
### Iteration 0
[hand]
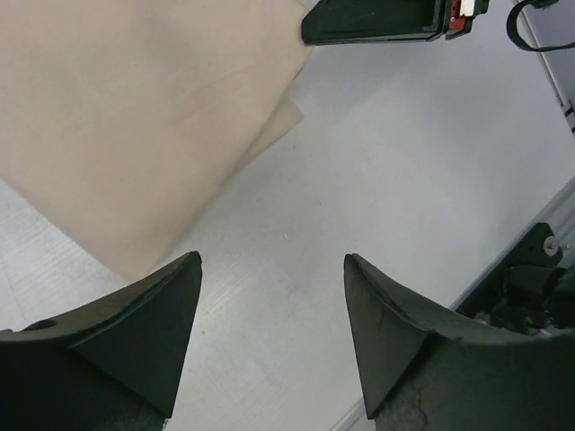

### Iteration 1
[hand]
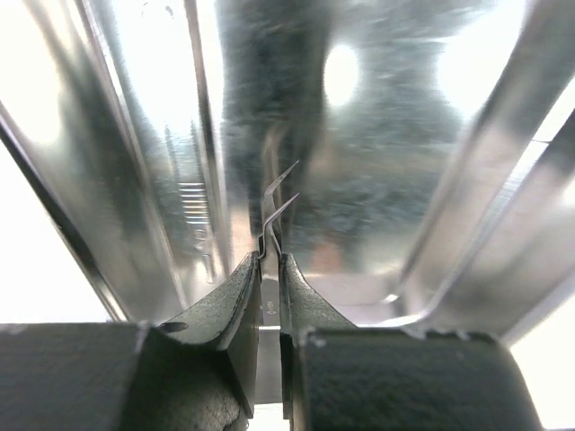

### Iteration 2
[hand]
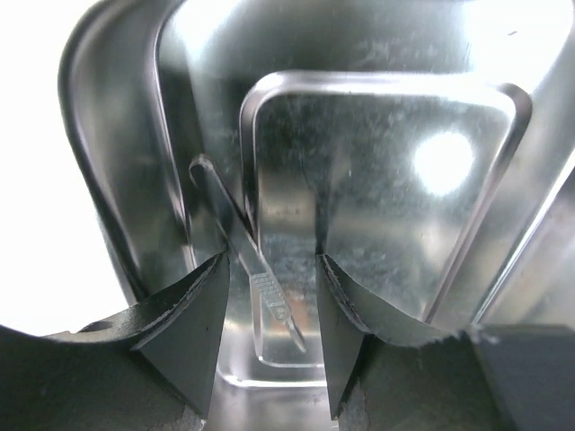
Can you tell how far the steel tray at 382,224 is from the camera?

5.6 inches

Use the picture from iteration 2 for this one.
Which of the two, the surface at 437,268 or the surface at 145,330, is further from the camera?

the surface at 437,268

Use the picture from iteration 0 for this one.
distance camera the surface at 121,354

3.1 inches

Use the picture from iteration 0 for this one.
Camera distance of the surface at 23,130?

9.8 inches

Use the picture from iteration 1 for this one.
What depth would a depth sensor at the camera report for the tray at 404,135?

4.6 inches

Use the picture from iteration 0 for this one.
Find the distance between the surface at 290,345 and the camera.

15.2 inches

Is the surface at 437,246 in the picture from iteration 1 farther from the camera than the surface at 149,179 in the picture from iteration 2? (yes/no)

yes

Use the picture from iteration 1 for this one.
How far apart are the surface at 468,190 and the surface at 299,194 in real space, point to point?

2.6 inches

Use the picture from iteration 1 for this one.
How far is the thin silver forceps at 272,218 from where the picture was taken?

5.7 inches

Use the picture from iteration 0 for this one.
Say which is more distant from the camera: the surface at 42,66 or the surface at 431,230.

the surface at 431,230

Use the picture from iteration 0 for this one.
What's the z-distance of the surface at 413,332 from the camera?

2.8 inches

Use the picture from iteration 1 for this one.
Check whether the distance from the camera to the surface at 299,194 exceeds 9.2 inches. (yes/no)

no

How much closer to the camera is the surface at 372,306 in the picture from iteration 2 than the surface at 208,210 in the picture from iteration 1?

2.1 inches

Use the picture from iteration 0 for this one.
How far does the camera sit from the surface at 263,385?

14.9 inches

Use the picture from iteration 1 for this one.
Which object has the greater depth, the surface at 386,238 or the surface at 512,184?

the surface at 386,238

